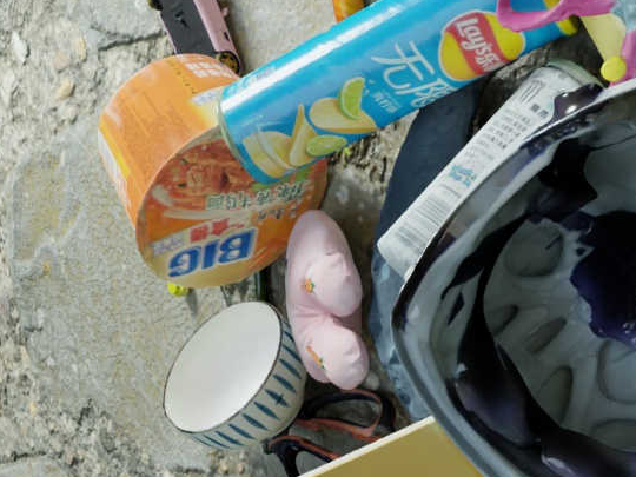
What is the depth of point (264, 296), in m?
0.859
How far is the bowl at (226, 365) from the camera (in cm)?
82.0
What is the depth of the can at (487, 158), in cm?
60.5
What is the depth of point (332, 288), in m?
0.707
